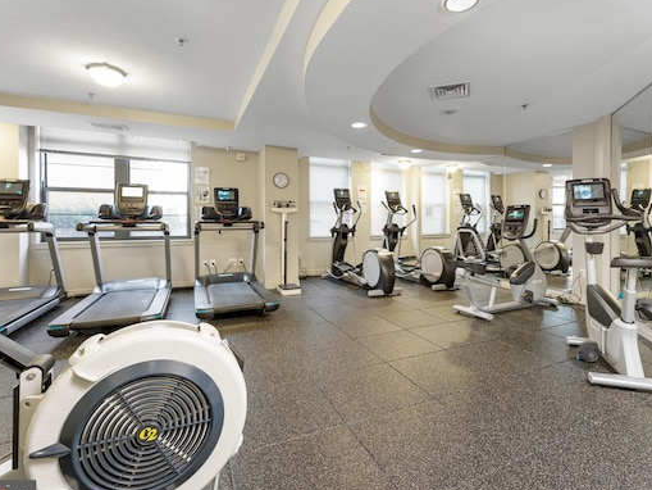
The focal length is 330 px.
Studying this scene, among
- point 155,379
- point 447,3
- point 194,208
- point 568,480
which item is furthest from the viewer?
point 194,208

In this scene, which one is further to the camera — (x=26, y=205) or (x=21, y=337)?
(x=26, y=205)

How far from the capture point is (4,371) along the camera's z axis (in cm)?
290

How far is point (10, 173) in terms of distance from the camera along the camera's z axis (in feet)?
16.3

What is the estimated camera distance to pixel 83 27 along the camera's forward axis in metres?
2.70

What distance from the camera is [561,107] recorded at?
11.7 ft

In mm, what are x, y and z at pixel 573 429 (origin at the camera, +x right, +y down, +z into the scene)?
(1441, 1064, 1788)

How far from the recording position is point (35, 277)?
535 centimetres

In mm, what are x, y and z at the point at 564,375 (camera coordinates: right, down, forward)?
(1872, 1014, 2405)

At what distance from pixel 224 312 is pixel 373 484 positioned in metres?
2.96

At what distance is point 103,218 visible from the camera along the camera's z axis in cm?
480

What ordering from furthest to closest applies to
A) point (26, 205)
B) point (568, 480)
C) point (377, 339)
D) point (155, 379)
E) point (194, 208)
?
point (194, 208)
point (26, 205)
point (377, 339)
point (568, 480)
point (155, 379)

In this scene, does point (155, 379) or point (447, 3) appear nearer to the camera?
point (155, 379)

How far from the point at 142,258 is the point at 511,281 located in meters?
5.74

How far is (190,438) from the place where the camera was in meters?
1.07

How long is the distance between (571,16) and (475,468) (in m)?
2.85

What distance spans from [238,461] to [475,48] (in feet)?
10.8

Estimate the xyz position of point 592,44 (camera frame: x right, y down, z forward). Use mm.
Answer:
(2081, -1565, 2294)

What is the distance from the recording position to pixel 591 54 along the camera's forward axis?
95.8 inches

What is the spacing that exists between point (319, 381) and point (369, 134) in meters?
3.40

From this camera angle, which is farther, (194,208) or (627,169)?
(194,208)

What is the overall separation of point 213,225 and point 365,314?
117 inches

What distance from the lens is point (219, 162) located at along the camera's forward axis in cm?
607
